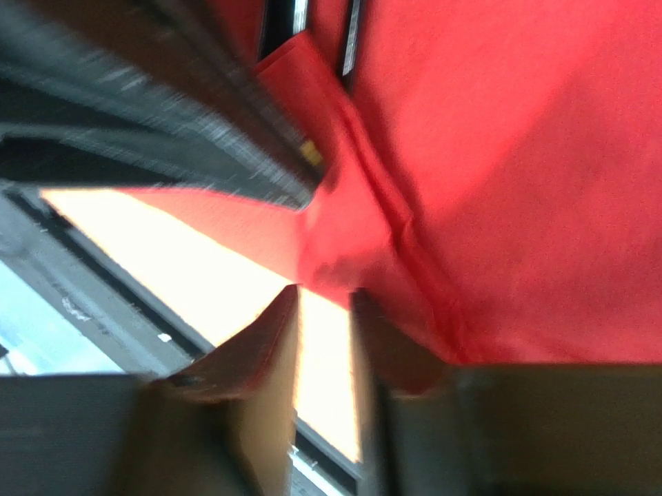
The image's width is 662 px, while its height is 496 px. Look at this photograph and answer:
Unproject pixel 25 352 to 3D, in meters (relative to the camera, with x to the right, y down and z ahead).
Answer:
(-0.432, 0.148, 0.618)

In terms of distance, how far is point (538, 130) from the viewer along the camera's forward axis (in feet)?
0.299

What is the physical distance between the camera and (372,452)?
85mm

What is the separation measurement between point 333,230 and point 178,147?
5.1 cm

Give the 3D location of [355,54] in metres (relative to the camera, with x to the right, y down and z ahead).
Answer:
(0.006, -0.045, 0.103)

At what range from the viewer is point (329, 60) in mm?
106

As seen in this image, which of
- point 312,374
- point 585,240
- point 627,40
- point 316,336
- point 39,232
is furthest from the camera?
point 39,232

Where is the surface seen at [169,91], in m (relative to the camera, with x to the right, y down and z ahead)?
(-0.028, -0.028, 0.078)

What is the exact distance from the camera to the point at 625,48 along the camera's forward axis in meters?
0.076

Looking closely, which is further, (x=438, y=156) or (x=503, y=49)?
(x=438, y=156)

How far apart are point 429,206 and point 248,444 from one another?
0.243 ft

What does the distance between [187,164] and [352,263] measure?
56 mm

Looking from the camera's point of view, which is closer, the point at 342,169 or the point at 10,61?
the point at 10,61

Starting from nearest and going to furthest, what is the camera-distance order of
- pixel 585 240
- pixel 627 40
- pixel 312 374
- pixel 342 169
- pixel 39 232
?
pixel 627 40
pixel 585 240
pixel 342 169
pixel 312 374
pixel 39 232

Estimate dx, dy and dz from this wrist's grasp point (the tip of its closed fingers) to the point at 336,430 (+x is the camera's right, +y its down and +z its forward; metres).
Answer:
(0.006, 0.076, 0.076)

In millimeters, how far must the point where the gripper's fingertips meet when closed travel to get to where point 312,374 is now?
71

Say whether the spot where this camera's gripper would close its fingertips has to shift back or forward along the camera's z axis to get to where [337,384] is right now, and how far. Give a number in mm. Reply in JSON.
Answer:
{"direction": "forward", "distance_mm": 49}

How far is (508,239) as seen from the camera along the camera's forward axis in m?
0.109

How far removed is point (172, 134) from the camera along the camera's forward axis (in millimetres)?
96

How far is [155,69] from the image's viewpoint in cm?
7.5

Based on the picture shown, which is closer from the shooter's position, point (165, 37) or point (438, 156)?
point (165, 37)

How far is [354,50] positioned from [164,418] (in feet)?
0.291

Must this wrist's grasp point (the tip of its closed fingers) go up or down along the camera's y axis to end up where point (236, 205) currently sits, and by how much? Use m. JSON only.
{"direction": "up", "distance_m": 0.031}

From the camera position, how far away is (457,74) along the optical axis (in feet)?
0.306

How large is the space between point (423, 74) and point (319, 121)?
0.095 feet

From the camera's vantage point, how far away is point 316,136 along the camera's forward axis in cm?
11.7

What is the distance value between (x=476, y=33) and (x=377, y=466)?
8.3cm
